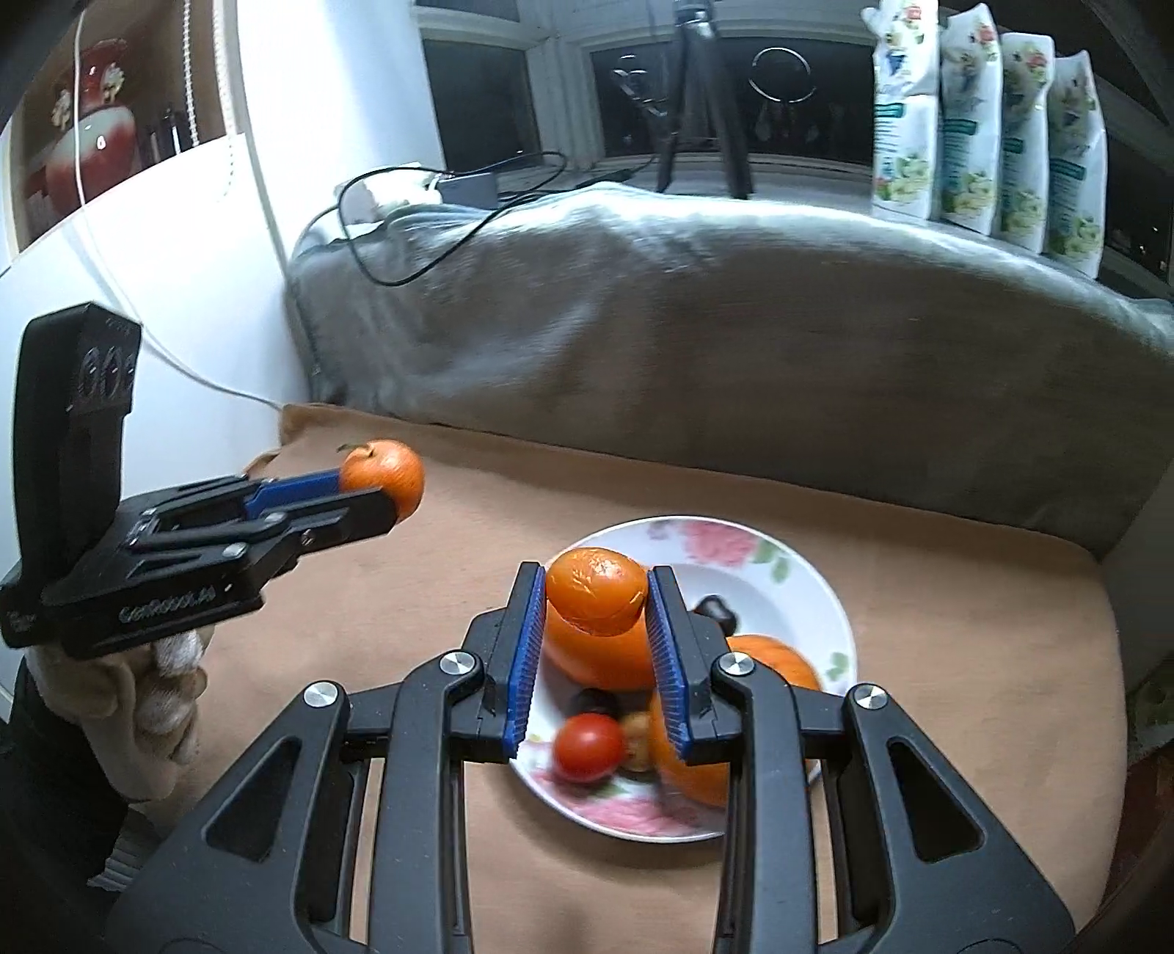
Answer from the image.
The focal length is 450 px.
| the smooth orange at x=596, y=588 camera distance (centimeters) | 11 |
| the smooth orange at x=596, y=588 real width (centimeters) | 3 |
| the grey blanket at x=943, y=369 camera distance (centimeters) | 19 |
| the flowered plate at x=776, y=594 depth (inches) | 9 |
